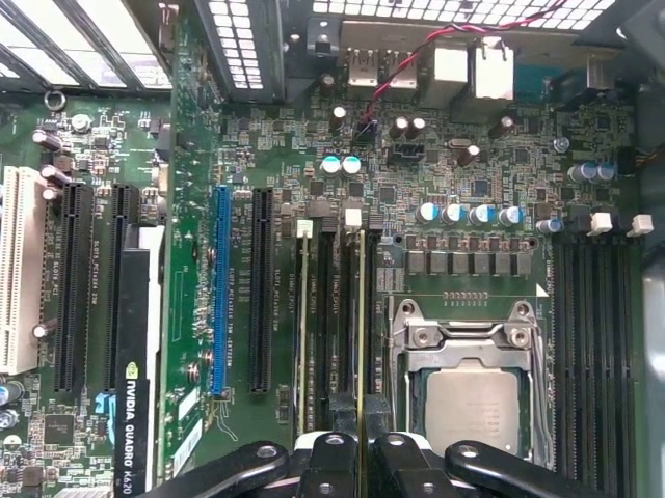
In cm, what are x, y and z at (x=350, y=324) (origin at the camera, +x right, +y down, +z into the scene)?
(0.9, 3.0, 18.2)

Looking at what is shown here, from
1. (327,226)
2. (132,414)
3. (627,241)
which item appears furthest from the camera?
(627,241)

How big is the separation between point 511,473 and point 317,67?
0.17 meters

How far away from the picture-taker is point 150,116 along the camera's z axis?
189 mm

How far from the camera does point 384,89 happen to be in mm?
184

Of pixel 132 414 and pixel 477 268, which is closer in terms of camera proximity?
pixel 132 414

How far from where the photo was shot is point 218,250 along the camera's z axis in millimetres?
178

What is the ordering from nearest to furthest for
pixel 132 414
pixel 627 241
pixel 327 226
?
1. pixel 132 414
2. pixel 327 226
3. pixel 627 241

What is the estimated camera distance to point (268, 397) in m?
0.18

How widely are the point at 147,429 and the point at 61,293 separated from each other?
92 millimetres

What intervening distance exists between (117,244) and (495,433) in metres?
0.19

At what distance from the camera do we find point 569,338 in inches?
7.74

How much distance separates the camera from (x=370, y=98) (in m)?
0.19

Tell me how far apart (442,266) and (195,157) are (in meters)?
0.12

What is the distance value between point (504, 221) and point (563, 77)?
0.243 ft

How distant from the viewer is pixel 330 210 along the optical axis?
0.19 m

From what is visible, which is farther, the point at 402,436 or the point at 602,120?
the point at 602,120

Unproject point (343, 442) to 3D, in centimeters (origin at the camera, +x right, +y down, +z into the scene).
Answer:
(0.4, 5.3, 11.6)

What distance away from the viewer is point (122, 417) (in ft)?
0.38

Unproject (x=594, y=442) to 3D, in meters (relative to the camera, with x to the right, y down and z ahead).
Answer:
(0.125, 0.089, 0.193)

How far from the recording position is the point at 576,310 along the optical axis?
0.649ft

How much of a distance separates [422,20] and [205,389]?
0.17 meters
